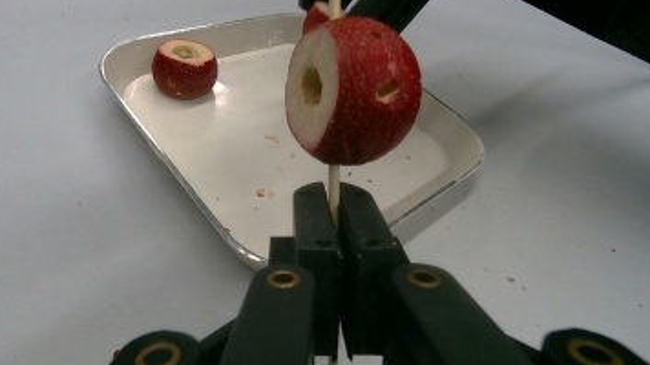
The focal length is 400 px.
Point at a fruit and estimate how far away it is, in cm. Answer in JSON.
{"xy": [353, 88], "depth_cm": 7.1}
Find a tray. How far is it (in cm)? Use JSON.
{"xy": [218, 135], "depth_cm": 18.4}
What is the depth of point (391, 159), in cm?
20.0
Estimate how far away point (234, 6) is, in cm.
28.1
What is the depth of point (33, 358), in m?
0.11
